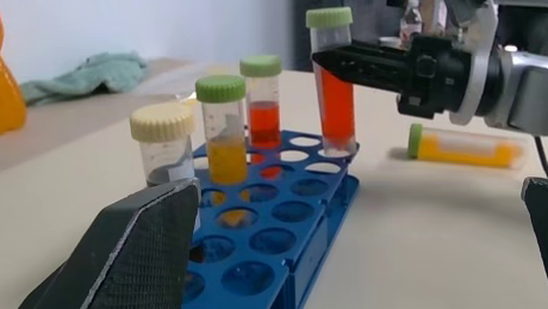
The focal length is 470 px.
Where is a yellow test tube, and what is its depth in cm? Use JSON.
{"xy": [430, 144], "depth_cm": 47.7}
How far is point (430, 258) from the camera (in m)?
0.327
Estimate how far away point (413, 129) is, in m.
0.481
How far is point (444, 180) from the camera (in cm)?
44.0
